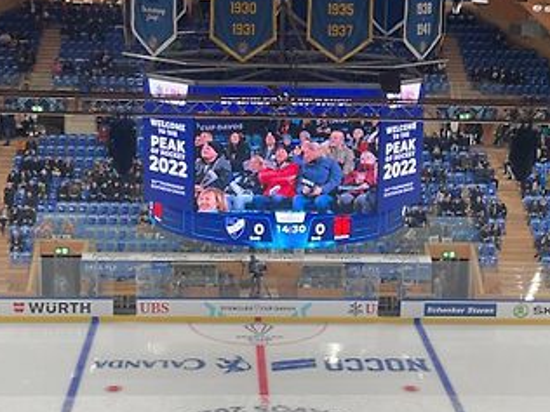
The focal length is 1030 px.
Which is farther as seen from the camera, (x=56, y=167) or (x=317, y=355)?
(x=56, y=167)

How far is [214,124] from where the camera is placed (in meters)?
19.5

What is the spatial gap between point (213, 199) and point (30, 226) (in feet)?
24.3

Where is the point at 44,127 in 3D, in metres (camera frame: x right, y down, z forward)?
(-6.51, -2.21, 29.27)

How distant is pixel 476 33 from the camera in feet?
120

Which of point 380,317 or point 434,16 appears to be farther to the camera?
point 380,317

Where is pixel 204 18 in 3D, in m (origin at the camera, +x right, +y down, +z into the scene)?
(-1.56, -4.16, 22.83)

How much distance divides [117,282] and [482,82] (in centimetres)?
1634

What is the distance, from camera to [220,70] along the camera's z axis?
63.6ft

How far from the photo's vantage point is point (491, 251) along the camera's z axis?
24835 millimetres

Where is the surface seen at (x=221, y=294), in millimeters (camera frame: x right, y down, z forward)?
(-1134, 1903, 22050)

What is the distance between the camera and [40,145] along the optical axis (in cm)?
2997

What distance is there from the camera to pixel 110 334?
21.0 metres

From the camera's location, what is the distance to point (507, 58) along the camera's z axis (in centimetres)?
3502

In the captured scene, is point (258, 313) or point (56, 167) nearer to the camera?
point (258, 313)

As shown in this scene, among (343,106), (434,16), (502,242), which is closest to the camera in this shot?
(434,16)

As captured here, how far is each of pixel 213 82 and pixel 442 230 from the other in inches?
326

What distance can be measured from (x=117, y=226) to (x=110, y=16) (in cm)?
1375

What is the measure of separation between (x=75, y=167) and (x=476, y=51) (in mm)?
14888

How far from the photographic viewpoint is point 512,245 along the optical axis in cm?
2625

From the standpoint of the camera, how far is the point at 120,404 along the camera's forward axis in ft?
56.4

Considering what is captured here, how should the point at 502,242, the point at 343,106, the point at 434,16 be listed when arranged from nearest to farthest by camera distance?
the point at 434,16 < the point at 343,106 < the point at 502,242

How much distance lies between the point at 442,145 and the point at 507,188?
2.28 metres
